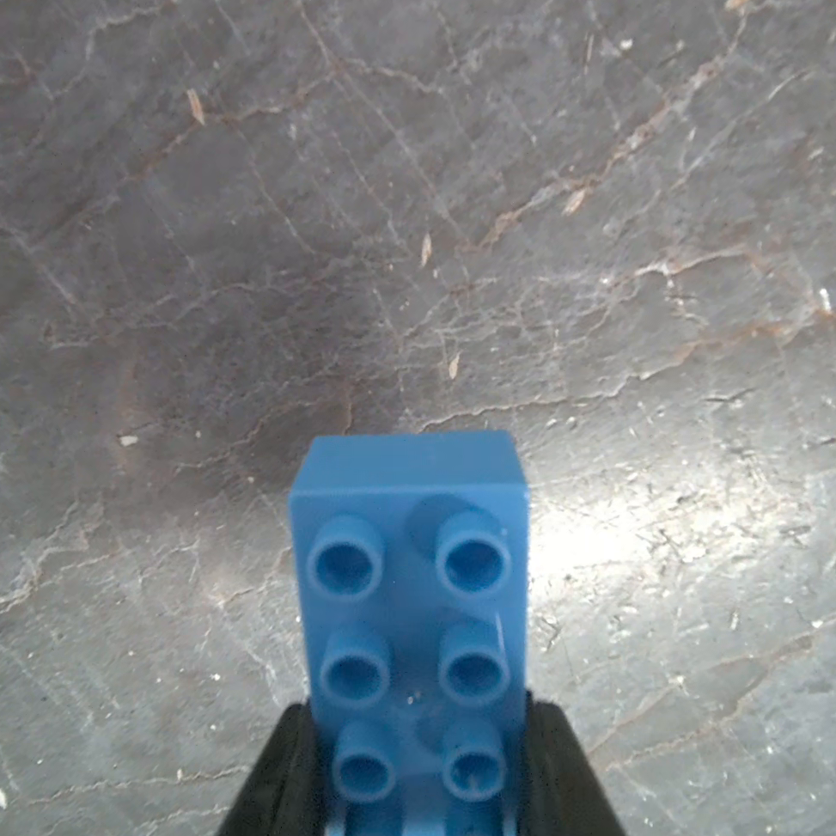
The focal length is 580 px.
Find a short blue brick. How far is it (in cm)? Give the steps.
Position in the image: (405, 509)
Opposite edges: (306, 656), (524, 654)
Apparent size = √((524 − 306)² + (656 − 654)²) = 218 px
Real size ≈ 3.1 cm
Distance = focal length × real size / apparent size = 580 × 3.1 / 218 = 8.2 cm
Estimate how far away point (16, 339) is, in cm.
12.9
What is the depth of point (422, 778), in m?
0.086
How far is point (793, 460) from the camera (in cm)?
13.8
